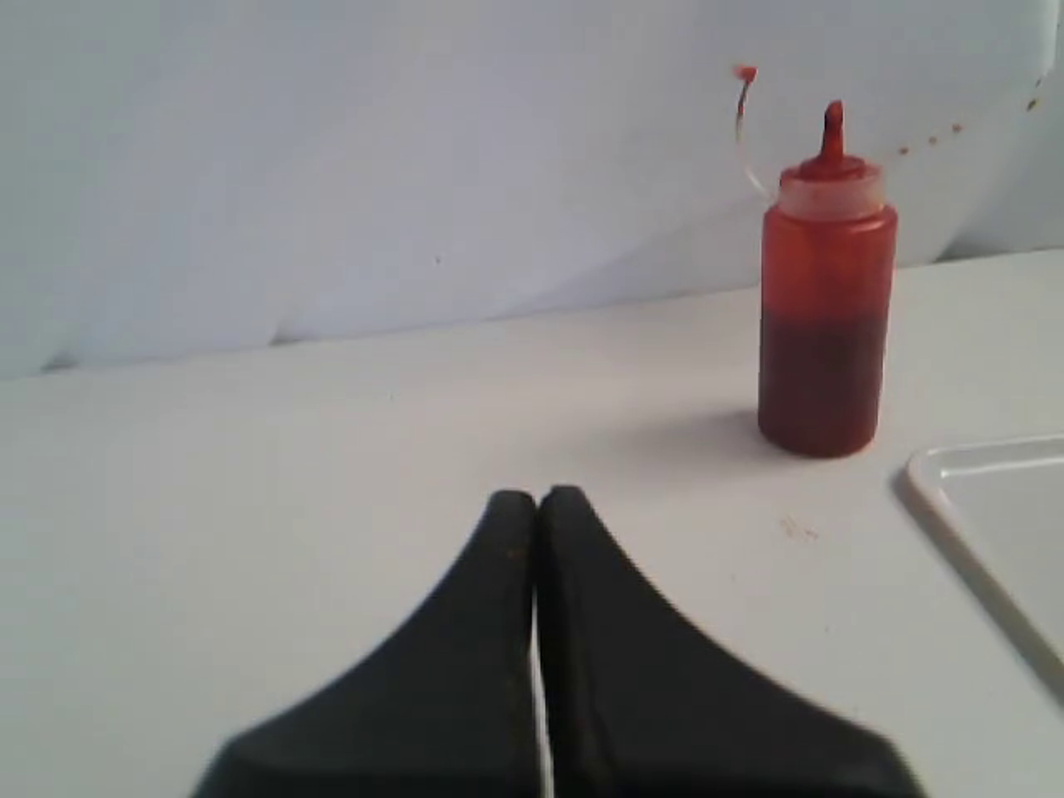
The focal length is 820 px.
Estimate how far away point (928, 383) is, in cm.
55.9
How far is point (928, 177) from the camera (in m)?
0.696
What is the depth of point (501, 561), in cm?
9.8
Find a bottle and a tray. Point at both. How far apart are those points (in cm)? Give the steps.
Bottle: pixel (827, 306), depth ≈ 44.9 cm
Tray: pixel (981, 482), depth ≈ 45.5 cm
Gap in the image plane ≈ 13.0 cm
Depth gap = 45.5 - 44.9 = 0.6 cm
Distance = √(gap in the image plane² + depth gap²) = √(13.0² + 0.6²) = 13.0 cm
